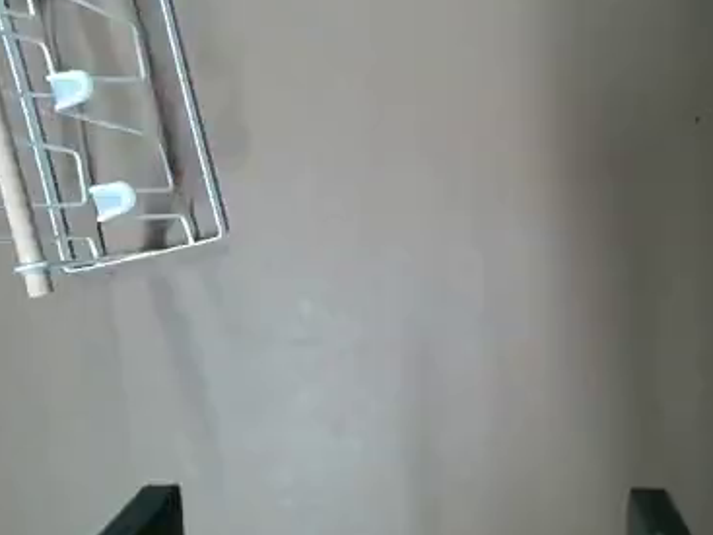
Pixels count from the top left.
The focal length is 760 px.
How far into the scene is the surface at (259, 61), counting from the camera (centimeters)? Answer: about 61.3 cm
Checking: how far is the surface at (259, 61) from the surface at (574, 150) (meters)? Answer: about 0.262 m
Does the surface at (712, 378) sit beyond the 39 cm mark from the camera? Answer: yep
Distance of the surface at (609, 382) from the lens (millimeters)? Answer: about 604 mm
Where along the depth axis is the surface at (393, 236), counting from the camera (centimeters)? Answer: about 61.4 cm
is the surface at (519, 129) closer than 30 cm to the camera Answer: nope
